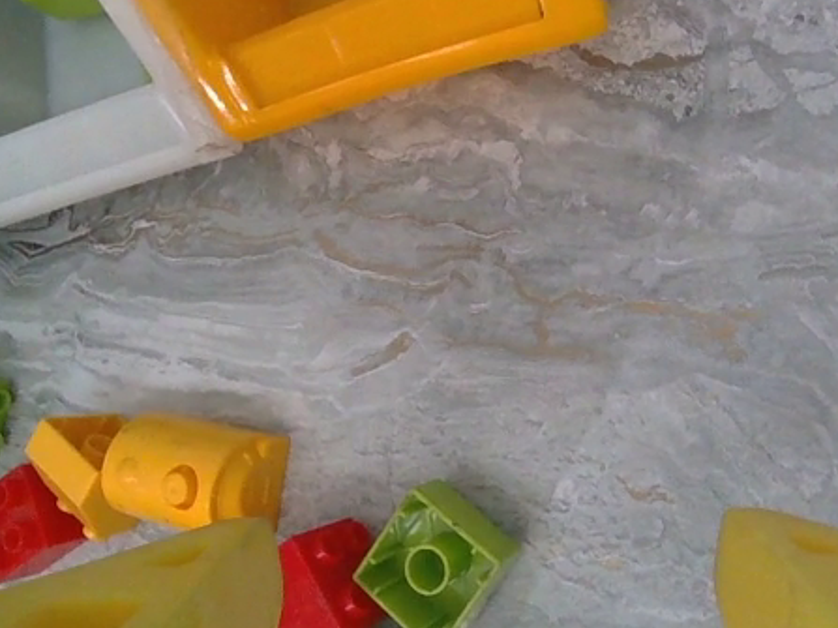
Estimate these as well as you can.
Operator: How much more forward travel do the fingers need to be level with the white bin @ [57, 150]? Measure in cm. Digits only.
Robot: 16.5
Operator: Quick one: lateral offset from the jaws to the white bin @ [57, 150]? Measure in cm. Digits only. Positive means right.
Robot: -14.3
